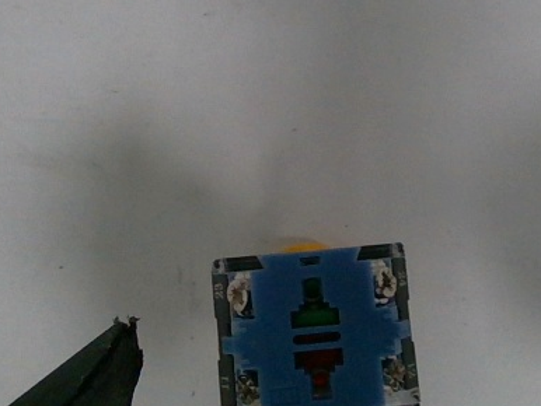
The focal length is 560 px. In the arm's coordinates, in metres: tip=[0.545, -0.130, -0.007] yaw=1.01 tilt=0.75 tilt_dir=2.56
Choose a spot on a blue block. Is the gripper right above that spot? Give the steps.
Blue block: at (314, 340)
Spot straight below the gripper: (356, 326)
Gap right in the picture ~ -0.008 m
Gap up in the picture ~ -0.003 m
Picture right, in the arm's axes = (cos(yaw), sin(yaw)) = (cos(1.01), sin(1.01)) = (0.532, 0.847)
Picture up, in the arm's axes = (-sin(yaw), cos(yaw)) = (-0.847, 0.532)
Move = gap right * picture right + gap up * picture up = -0.008 * (0.532, 0.847) + (-0.003) * (-0.847, 0.532) = (-0.002, -0.008) m
New position = tip + move = (0.545, -0.130) + (-0.002, -0.008) = (0.543, -0.138) m
Distance to move = sqrt((-0.002)**2 + (-0.008)**2) = 0.008 m
Lined up (within 0.02 m)? 0.008 < 0.02, so yes
